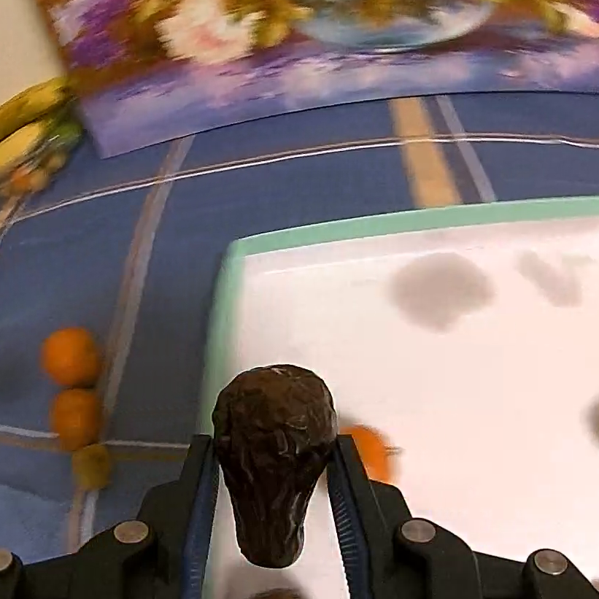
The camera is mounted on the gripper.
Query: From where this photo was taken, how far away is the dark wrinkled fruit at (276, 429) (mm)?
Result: 104 millimeters
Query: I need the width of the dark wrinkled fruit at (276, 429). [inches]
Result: 1.0 inches
